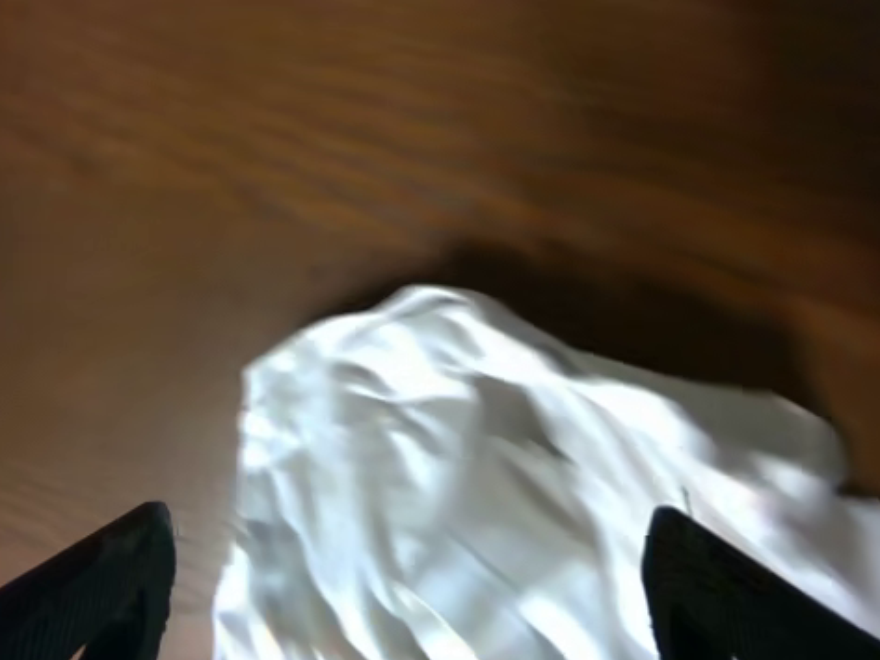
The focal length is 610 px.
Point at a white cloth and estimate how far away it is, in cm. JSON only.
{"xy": [508, 502], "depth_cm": 23.7}
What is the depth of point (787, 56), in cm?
24.2
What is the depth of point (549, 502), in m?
0.238
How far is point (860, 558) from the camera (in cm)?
22.9
